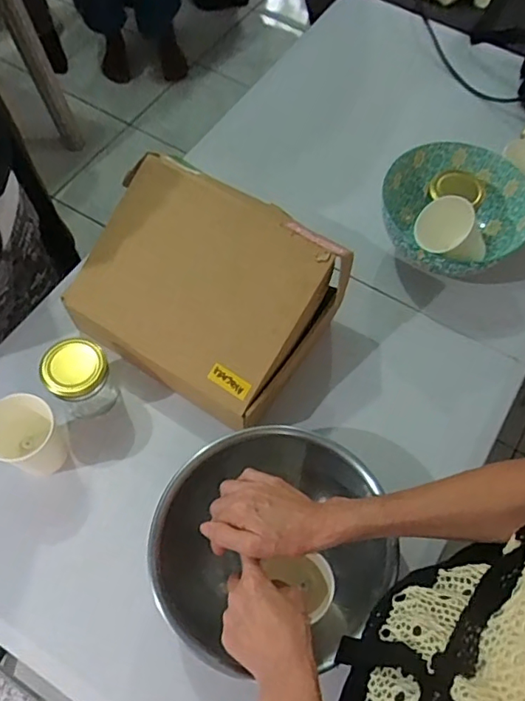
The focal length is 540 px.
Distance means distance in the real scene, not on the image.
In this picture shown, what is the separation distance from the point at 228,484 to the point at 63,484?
0.210 m

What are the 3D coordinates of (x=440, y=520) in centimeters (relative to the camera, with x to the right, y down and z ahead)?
(14.9, 14.3, 43.7)

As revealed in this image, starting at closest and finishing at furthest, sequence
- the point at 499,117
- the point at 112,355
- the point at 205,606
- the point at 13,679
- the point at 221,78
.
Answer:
1. the point at 205,606
2. the point at 13,679
3. the point at 112,355
4. the point at 499,117
5. the point at 221,78

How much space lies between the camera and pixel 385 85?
1.117 meters

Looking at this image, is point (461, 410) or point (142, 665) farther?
point (461, 410)

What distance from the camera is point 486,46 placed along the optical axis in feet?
3.369

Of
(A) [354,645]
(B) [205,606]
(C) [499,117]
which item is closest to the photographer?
(A) [354,645]

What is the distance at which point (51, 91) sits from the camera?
161.8cm

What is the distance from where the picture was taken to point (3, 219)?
74.6 centimetres

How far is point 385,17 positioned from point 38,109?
4.344ft

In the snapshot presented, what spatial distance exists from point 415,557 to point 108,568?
1.096ft

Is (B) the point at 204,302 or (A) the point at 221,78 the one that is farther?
(A) the point at 221,78

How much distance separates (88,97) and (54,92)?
0.364 m

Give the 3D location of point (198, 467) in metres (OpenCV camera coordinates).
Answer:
(-0.064, 0.120, 0.541)

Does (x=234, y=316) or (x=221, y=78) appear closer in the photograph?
(x=234, y=316)

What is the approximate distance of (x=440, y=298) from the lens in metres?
0.755

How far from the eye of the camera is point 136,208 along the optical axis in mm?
642

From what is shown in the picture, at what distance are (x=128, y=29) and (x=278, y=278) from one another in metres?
1.600

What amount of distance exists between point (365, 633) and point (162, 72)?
1947 millimetres

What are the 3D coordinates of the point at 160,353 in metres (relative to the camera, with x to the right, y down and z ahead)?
(-0.115, 0.006, 0.616)

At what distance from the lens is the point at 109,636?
54.9cm

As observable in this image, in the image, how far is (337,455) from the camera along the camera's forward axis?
1.877 ft

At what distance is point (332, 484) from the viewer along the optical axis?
56.4 centimetres
